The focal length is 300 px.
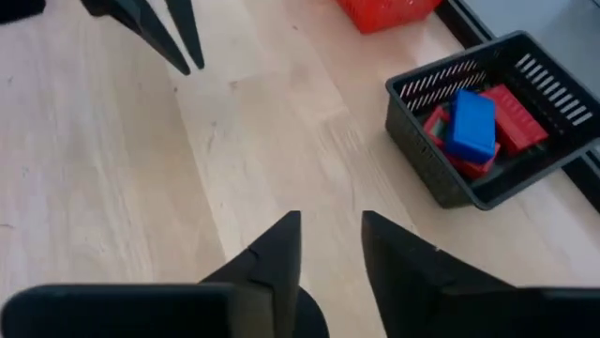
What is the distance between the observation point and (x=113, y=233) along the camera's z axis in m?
0.210

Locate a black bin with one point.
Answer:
(487, 192)

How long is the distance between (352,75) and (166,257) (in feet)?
0.741

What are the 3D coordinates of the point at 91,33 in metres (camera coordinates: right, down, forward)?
(-0.198, -0.130, 0.284)

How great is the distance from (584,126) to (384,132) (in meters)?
0.159

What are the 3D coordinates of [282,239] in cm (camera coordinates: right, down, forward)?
(-0.5, 1.8, 8.0)

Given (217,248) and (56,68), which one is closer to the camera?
(217,248)

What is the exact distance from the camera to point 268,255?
7.1cm

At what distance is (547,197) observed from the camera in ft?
0.846

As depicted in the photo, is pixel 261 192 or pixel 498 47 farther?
pixel 498 47

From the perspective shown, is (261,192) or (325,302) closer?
(325,302)

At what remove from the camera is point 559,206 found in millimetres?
256

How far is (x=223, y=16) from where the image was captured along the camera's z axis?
31.1 centimetres

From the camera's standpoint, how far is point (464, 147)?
0.773 feet

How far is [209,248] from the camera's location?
8.39 inches

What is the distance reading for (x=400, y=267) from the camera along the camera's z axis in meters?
0.073

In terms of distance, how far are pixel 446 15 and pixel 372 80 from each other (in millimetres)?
134

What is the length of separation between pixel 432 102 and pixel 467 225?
0.112 metres
